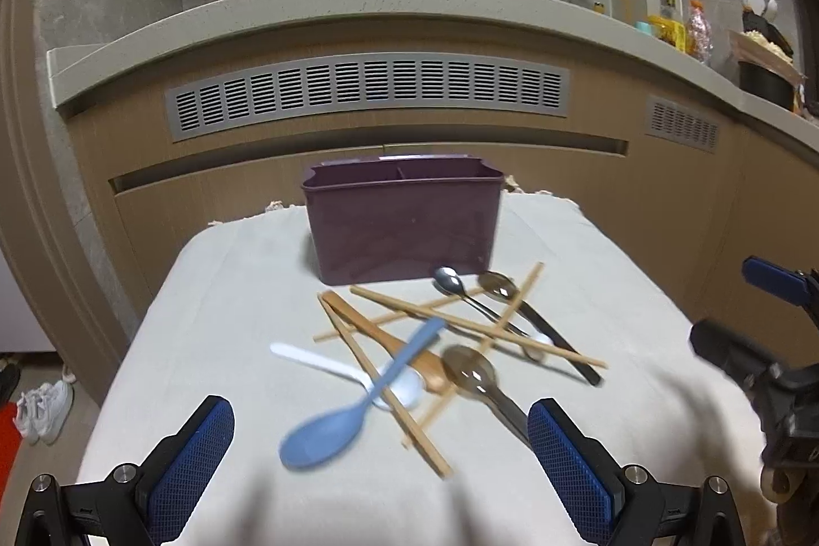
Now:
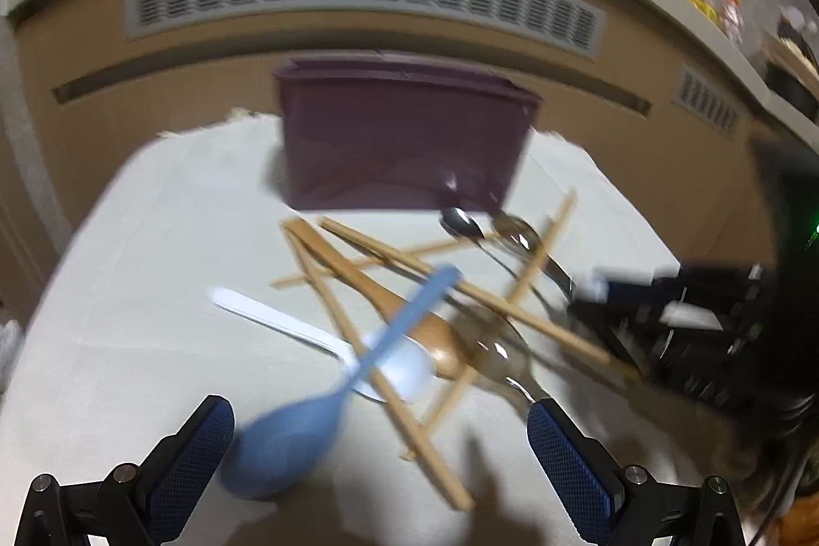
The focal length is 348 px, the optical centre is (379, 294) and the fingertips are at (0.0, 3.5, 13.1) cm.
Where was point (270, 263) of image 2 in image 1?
[310, 323]
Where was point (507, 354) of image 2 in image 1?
[482, 374]
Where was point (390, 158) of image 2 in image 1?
[394, 240]
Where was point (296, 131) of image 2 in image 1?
[320, 223]
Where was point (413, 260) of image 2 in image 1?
[429, 310]
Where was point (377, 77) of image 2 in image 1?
[378, 182]
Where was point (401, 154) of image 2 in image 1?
[402, 236]
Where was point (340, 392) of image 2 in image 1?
[360, 406]
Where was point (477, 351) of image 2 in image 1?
[460, 376]
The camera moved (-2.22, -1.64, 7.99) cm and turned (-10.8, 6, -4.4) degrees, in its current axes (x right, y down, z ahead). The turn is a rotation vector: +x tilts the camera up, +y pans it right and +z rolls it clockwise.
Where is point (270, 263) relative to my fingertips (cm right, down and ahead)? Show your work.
Match in image 1: (310, 323)
Lens distortion: too large to triangulate
Estimated depth ≈ 21.5 cm
Right of the camera ≈ -7.0 cm
Down from the camera ≈ -1.9 cm
From the fingertips = (right, down, depth) - fingertips = (-7.0, -1.9, 21.5) - (0.0, 3.5, 13.1) = (-7.0, -5.4, 8.4) cm
Between the fingers? no
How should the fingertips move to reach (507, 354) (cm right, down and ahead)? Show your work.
Match in image 1: (482, 374)
Lens distortion: small
Without the rotation = (482, 374) rotated by (10.8, -6, 4.4) degrees = (438, 312)
Parallax in x = 438 - 507 = -69 px
Pixels from centre = 438 - 379 = 59 px
Depth = (focal length · move right - pixels from centre · move ahead) / parallax = (348 · (-2.22) - 59 · 7.99) / (-69) = (-772.56 - 471.41) / (-69) = -1243.97 / (-69) = 18.0 cm
Right of the camera ≈ 7.0 cm
Down from the camera ≈ 3.3 cm
From the fingertips = (right, down, depth) - fingertips = (7.0, 3.3, 18.0) - (0.0, 3.5, 13.1) = (7.0, -0.2, 4.9) cm
Between the fingers? no
